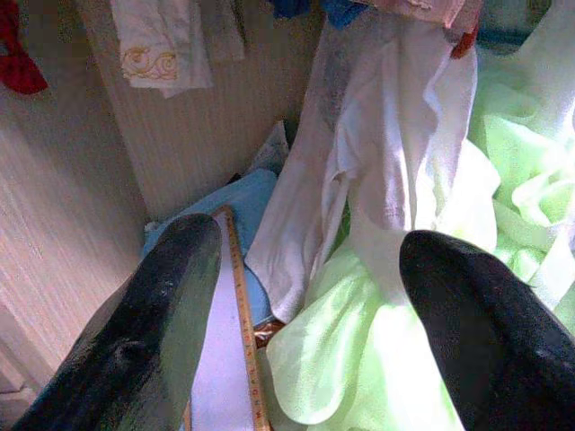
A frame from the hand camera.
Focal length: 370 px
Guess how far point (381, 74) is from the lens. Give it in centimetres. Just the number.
25.8
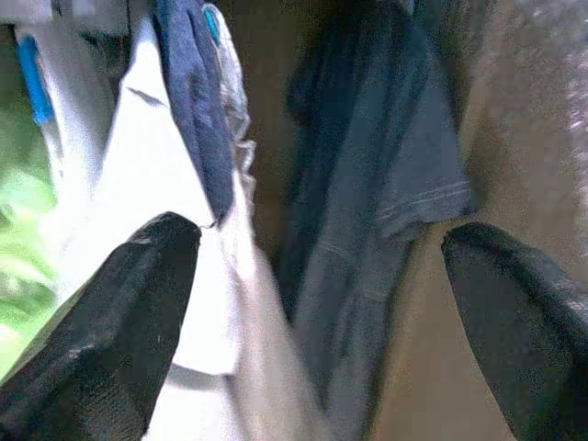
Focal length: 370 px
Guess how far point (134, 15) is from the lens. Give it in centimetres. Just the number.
24.6
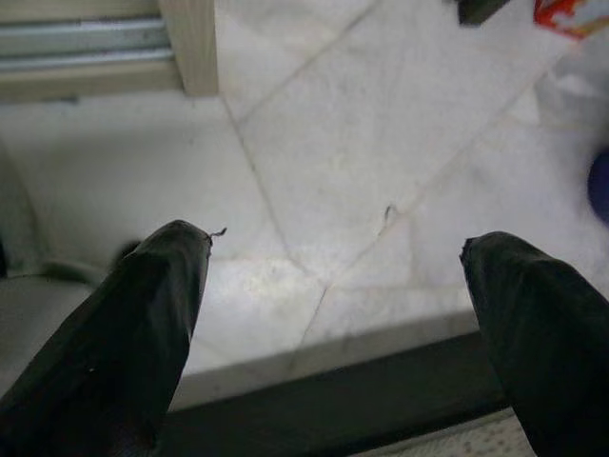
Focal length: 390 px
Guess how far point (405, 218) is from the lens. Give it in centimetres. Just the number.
70.2
